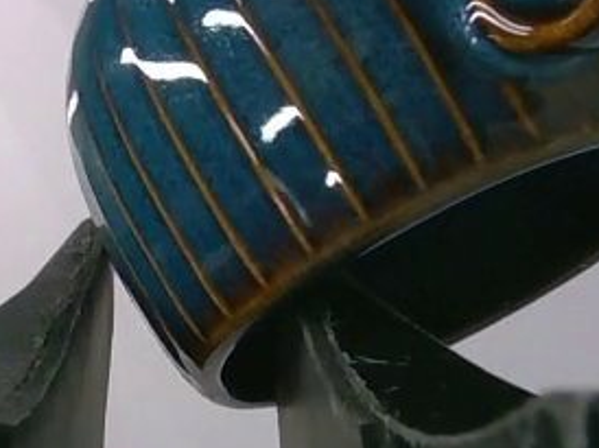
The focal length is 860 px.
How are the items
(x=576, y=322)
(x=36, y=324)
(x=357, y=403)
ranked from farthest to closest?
(x=576, y=322) > (x=36, y=324) > (x=357, y=403)

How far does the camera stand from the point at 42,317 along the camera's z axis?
0.313 feet

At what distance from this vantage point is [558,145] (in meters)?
0.10

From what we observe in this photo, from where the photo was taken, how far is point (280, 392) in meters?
0.13

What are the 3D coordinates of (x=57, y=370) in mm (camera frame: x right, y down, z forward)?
(-23, 14, 83)

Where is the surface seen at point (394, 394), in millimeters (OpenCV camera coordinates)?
(8, 14, 76)

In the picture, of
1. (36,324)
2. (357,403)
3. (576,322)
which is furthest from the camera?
(576,322)

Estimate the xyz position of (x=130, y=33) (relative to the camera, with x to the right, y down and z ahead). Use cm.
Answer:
(-2.3, -2.5, 11.1)

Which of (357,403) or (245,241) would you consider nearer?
(357,403)

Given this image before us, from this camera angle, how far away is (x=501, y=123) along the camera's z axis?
0.319 feet

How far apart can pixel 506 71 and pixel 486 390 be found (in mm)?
37

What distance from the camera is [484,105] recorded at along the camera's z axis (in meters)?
0.10

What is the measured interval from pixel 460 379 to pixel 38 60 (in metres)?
0.63

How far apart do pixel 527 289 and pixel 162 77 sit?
9.1 cm

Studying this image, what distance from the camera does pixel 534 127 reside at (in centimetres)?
9.8

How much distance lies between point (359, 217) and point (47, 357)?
0.04 m

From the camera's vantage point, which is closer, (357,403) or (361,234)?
(357,403)

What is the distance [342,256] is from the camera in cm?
10.4

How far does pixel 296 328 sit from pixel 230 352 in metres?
0.02

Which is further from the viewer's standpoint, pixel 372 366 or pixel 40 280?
pixel 40 280

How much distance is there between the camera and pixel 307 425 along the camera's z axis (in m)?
0.10

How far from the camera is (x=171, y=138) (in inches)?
4.24

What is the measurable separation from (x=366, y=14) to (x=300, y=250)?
0.03 metres
